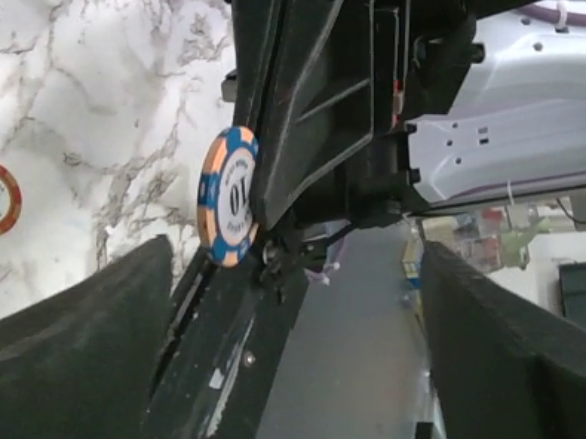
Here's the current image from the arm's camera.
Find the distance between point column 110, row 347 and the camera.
Approximately 8.3cm.
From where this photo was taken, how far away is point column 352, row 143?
Estimated at 22.4cm.
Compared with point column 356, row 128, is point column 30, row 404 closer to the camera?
yep
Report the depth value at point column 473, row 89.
Depth: 34.7cm.
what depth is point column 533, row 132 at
It's roughly 46.7cm from the lens.
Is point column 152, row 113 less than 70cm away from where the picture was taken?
yep
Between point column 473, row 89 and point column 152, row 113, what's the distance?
23.1cm or so.
